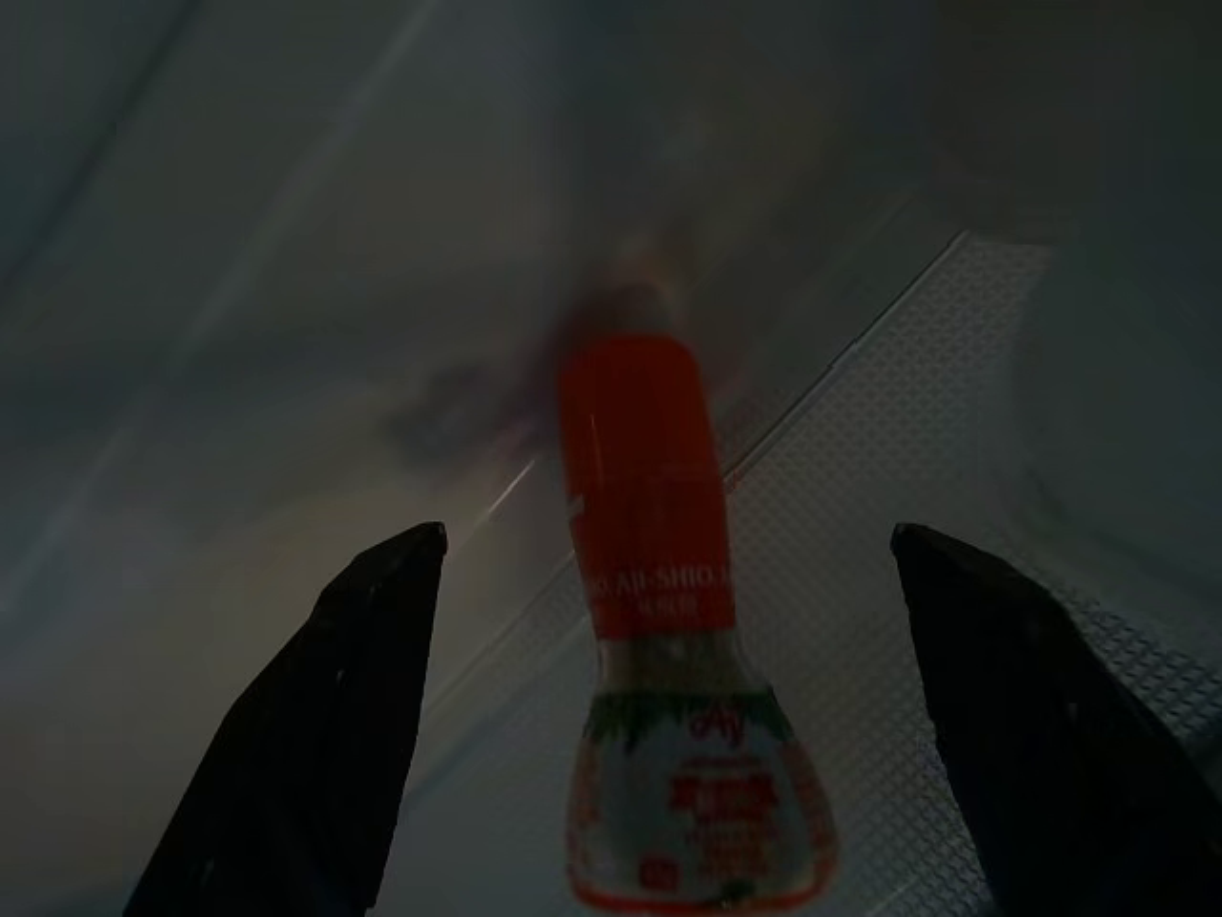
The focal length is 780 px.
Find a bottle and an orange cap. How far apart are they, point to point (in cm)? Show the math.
Bottle: pixel (697, 803), depth ≈ 11.5 cm
Orange cap: pixel (646, 505), depth ≈ 13.4 cm
Difference in the image plane ≈ 4.4 cm
Depth difference = 13.4 − 11.5 = 1.9 cm
Total distance = √(difference in the image plane² + depth difference²) = √(4.4² + 1.9²) = 4.8 cm
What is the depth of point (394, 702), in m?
0.09
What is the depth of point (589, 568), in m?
0.14
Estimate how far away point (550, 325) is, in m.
0.15
